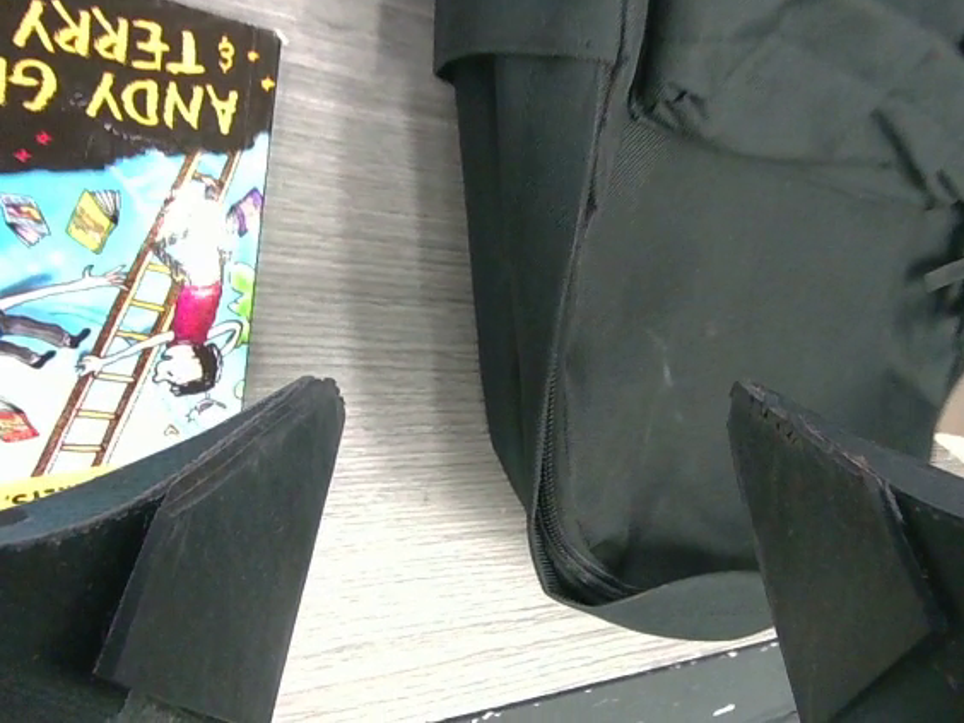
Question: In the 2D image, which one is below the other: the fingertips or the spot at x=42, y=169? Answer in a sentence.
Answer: In the 2D image, the fingertips are below the spot at x=42, y=169.

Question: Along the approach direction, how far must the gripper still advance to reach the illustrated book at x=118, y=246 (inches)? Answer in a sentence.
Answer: Along the tool axis, the illustrated book at x=118, y=246 sits beyond the tool tip by 1.7 in.

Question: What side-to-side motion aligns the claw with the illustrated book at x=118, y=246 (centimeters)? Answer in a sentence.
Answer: The horizontal offset in the image from the tool tip to the illustrated book at x=118, y=246 is 10.8 cm left.

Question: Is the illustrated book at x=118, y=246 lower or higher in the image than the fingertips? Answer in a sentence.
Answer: The illustrated book at x=118, y=246 is higher in the image.

